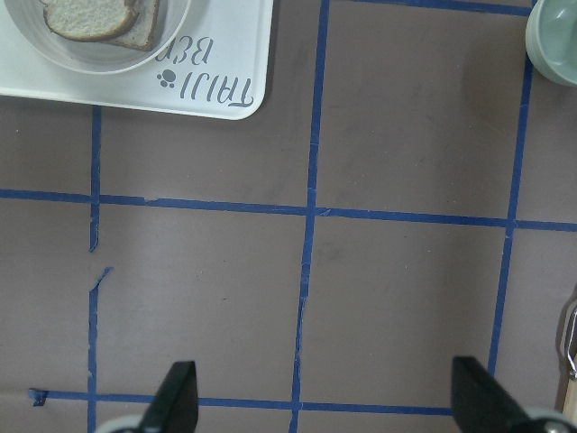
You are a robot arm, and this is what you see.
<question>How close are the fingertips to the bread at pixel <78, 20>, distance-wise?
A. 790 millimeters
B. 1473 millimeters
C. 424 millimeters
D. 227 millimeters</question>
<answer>C. 424 millimeters</answer>
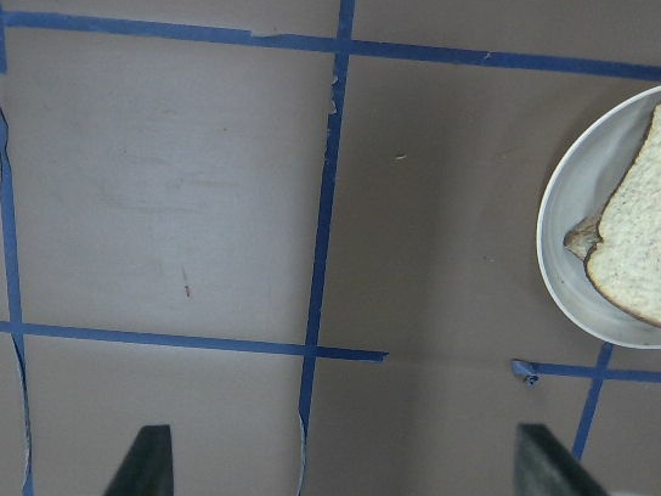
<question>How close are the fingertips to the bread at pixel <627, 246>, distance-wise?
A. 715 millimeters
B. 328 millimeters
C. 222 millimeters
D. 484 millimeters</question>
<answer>B. 328 millimeters</answer>
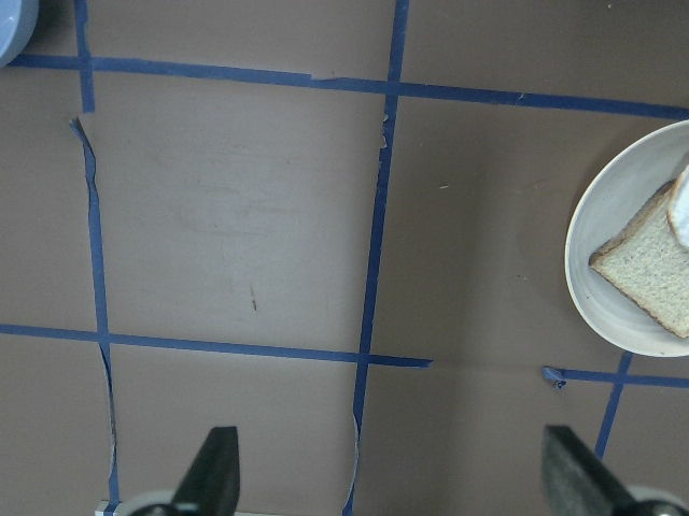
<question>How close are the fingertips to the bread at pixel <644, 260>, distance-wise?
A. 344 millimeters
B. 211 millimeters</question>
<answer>A. 344 millimeters</answer>
